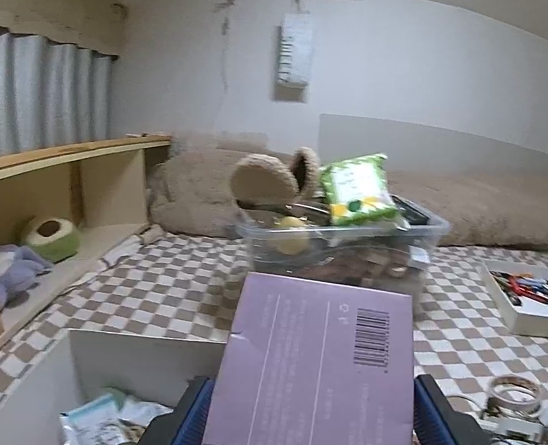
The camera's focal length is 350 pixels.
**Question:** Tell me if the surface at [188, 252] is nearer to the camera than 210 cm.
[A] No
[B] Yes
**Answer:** B

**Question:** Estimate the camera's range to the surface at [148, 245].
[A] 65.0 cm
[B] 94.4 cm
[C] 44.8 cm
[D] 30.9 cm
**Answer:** B

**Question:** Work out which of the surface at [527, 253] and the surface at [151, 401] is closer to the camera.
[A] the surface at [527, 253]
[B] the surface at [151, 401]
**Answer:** B

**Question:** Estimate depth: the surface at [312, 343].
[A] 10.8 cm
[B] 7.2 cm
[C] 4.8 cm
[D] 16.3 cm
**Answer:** A

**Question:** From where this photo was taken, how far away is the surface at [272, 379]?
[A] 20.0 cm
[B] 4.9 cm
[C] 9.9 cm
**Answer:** C

